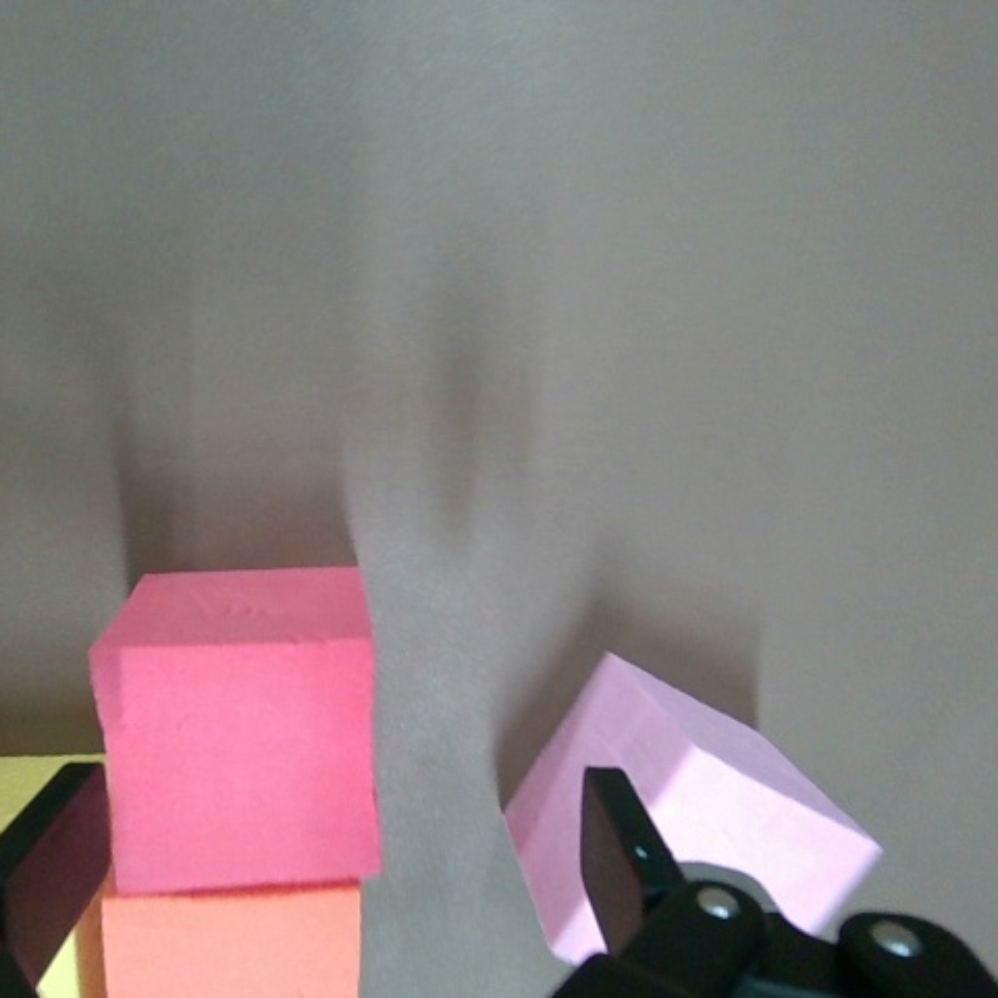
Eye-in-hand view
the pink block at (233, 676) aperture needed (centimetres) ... 5.8
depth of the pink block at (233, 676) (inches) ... 6.8
